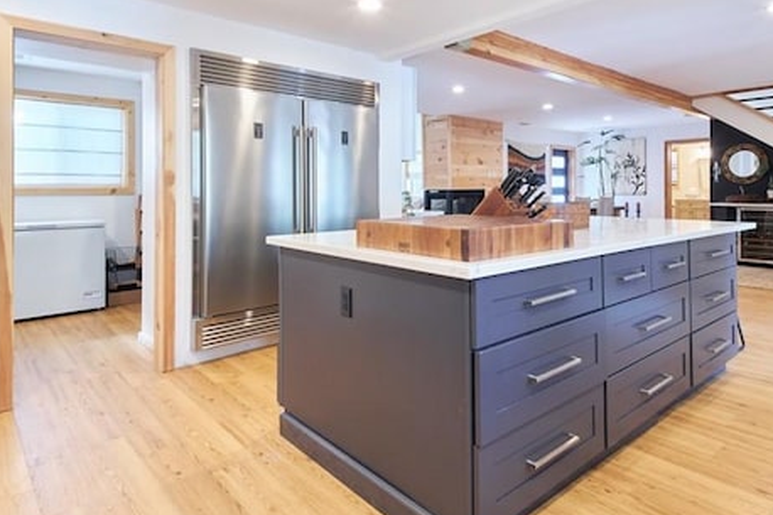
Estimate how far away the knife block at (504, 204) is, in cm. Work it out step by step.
Endpoints: (472, 212), (530, 213)
Real span ≈ 22.5 cm
Span in the image = √((530 - 472)² + (213 - 212)²) = 58 px
Focal length ≈ 510 px
Distance = focal length · real span / span in the image = 510 · 22.5 / 58 = 197.8 cm
